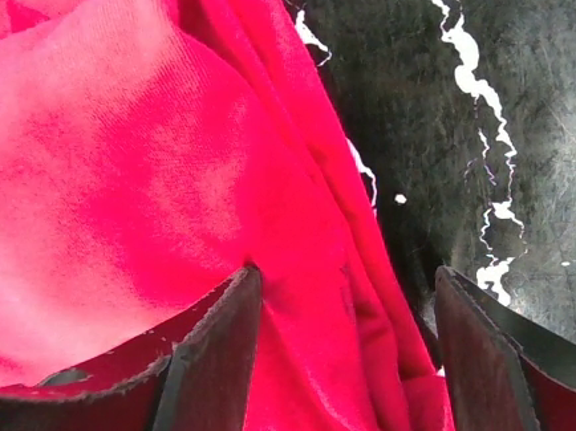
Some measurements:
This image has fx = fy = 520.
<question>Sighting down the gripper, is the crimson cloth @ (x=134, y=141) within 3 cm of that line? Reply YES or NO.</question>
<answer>NO.</answer>
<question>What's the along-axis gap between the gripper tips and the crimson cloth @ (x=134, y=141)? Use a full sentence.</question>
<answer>The crimson cloth @ (x=134, y=141) lies ahead of the gripper tips, along the gripper axis, by 1.6 cm.</answer>
